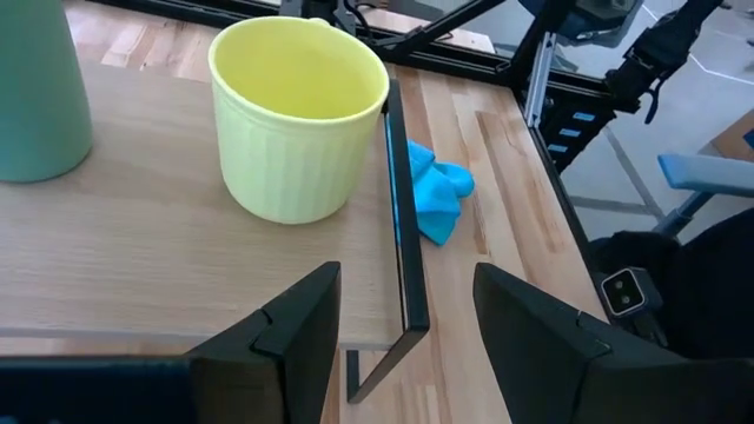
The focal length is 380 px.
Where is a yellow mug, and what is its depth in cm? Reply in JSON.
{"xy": [299, 77], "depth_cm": 22.2}
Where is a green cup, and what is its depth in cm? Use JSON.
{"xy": [45, 119], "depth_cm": 18.6}
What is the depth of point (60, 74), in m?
0.18
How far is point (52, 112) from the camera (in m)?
0.19
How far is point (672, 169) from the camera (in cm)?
80.3
